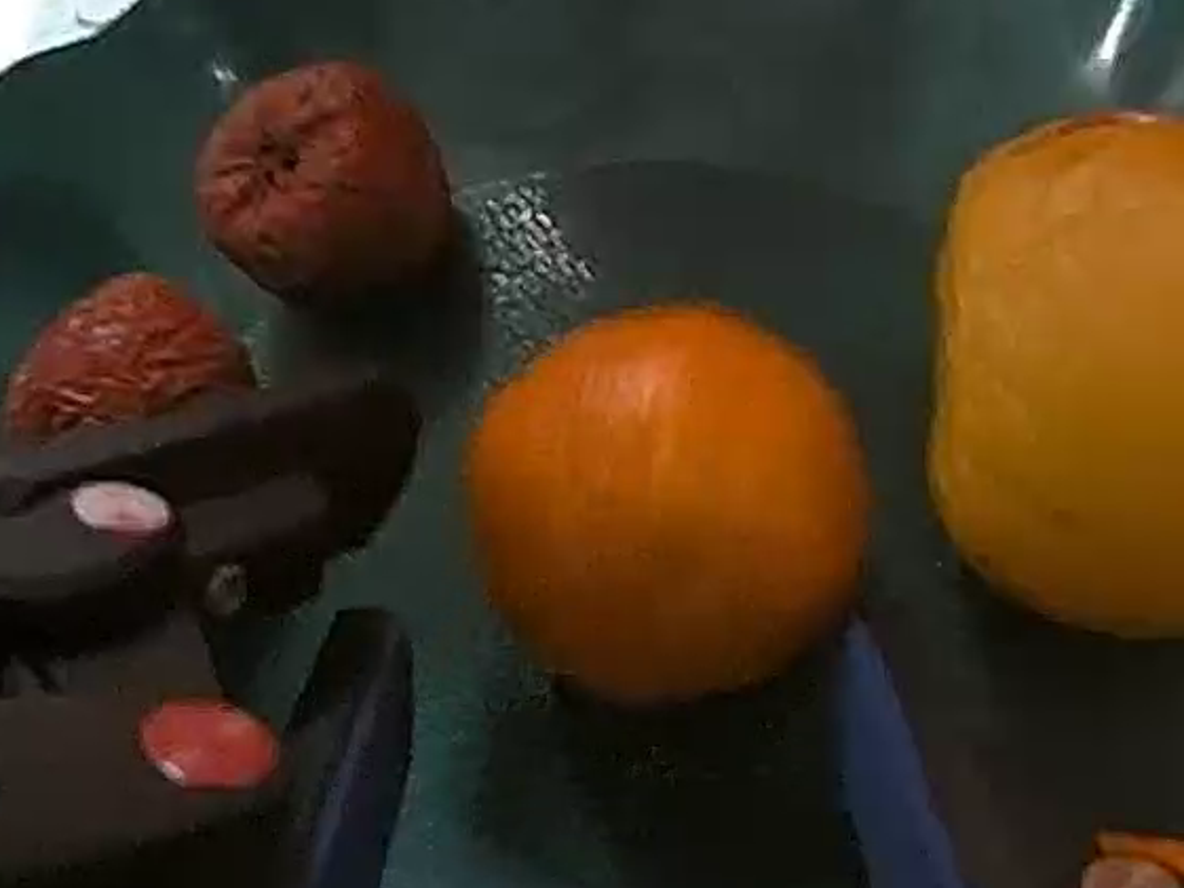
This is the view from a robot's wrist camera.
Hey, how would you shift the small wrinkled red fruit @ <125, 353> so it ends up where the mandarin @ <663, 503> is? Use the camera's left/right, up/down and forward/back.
Right: 6.2 centimetres / down: 1.1 centimetres / back: 3.4 centimetres
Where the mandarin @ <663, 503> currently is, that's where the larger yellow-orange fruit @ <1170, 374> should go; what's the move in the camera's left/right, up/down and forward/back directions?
Left: 4.5 centimetres / down: 1.1 centimetres / forward: 0.4 centimetres
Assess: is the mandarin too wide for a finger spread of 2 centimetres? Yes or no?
Yes
